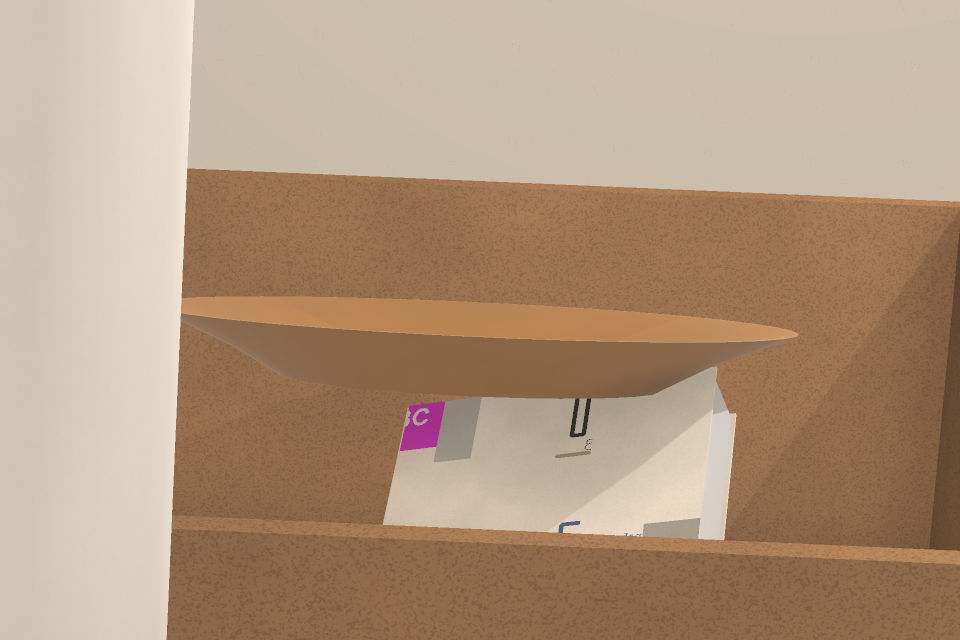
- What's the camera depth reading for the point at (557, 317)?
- Somewhere near 101.1 cm.
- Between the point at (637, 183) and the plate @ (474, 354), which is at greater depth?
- The point at (637, 183) lies farther out.
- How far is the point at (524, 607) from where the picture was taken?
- I'd estimate 66.2 cm.
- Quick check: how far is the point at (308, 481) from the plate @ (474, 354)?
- My estimate is 27.6 cm.
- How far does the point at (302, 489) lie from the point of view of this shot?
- 107.2 cm or so.
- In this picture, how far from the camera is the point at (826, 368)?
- Estimated at 105.0 cm.
